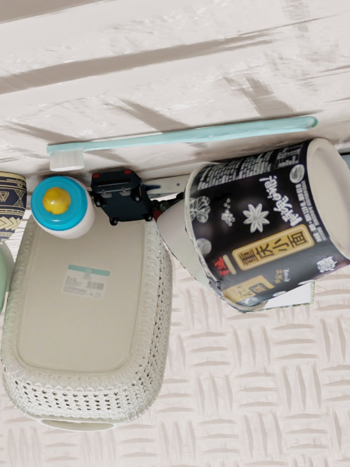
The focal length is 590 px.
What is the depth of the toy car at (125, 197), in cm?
55.0
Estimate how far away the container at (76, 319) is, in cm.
65.0
